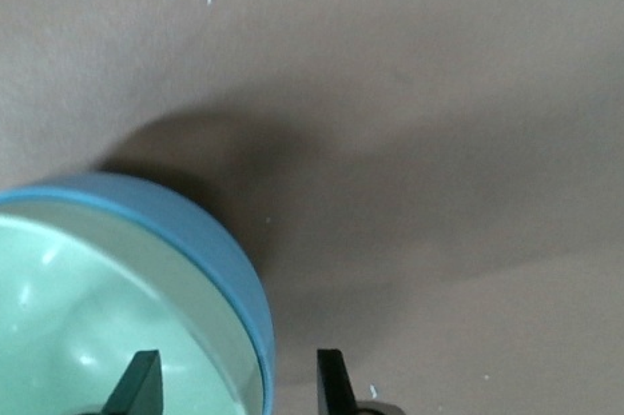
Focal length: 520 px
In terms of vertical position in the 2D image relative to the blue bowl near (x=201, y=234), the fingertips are further down.
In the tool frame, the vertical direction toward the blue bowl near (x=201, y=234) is up.
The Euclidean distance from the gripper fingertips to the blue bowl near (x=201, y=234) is 46 mm.
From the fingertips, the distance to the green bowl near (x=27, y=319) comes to 105 mm.
